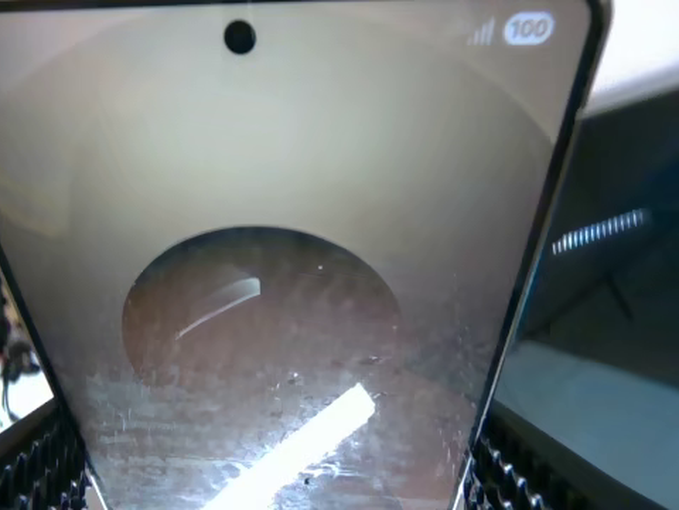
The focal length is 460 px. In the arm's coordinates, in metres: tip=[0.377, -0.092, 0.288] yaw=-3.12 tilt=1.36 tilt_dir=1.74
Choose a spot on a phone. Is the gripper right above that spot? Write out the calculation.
Phone: pixel (260, 170)
Where the gripper would land: (278, 418)
Gap right in the image ≈ 0.027 m (as if seen from straight overhead; perspective puts the point's pixel left of the landing spot)
Gap up in the image ≈ 0.023 m
Image right, in the arm's axes = (cos(yaw), sin(yaw)) = (cos(-3.12), sin(-3.12)) = (-1.000, -0.022)
Image up, in the arm's axes = (-sin(yaw), cos(yaw)) = (0.022, -1.000)
Move = gap right · image right + gap up · image up = 0.027 · (-1.000, -0.022) + 0.023 · (0.022, -1.000) = (-0.026, -0.024) m
Target = tip + move = (0.377, -0.092) + (-0.026, -0.024) = (0.351, -0.116) m
Distance to move = √((-0.026)² + (-0.024)²) = 0.035 m
Lined up (within 0.02 m)? 0.035 ≥ 0.02, so no
